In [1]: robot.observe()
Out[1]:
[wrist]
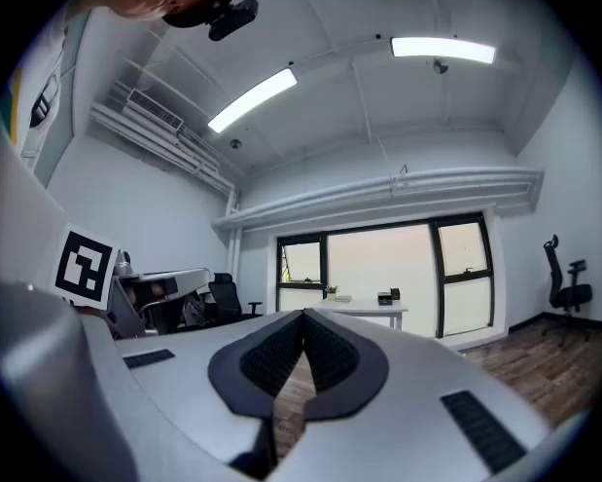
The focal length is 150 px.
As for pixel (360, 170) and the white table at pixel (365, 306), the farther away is pixel (360, 170).
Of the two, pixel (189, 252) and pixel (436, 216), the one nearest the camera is pixel (436, 216).
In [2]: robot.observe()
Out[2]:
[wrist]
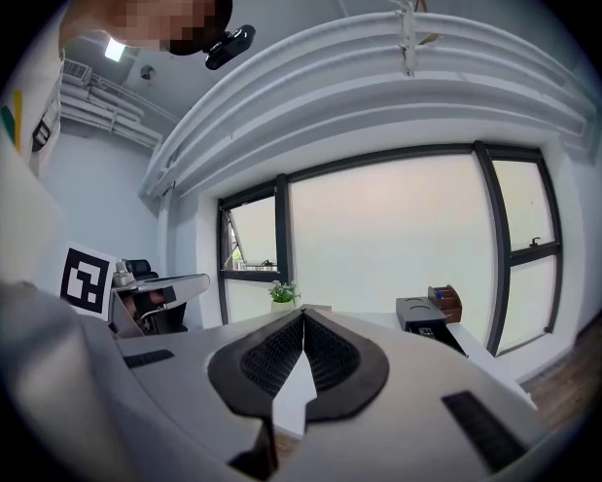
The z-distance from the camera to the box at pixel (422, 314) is 40 cm.
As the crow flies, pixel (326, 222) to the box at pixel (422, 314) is 86 cm.
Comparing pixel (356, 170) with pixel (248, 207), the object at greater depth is pixel (248, 207).
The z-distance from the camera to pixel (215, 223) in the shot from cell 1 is 257 cm.
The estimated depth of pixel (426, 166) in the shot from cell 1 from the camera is 149 cm.
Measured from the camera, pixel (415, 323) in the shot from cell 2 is 37 cm away.
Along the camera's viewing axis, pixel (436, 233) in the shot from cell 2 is 78 cm out.
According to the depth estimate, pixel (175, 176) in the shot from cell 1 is 200 cm from the camera.
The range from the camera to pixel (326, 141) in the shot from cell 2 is 82 cm.
